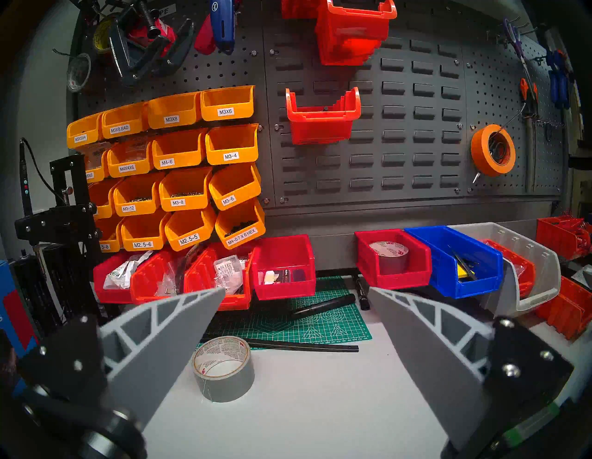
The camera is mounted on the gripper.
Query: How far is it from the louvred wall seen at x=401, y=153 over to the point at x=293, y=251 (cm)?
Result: Just about 31.9 centimetres.
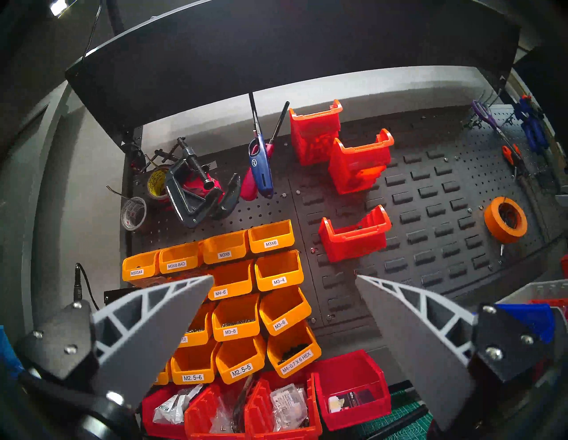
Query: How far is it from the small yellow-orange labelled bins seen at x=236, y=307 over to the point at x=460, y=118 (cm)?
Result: Just about 83.3 centimetres.
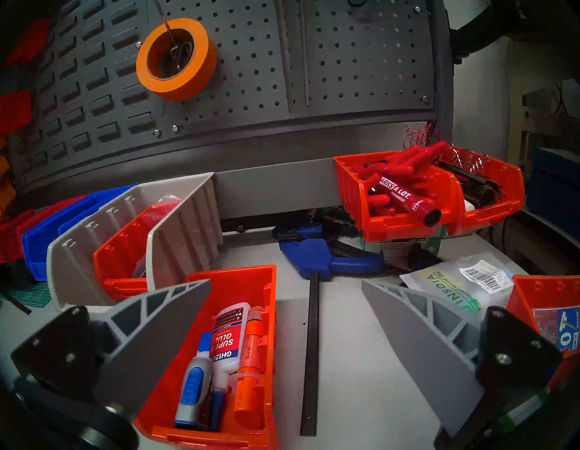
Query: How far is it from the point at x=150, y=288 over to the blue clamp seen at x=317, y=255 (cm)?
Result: Just about 22.2 centimetres.
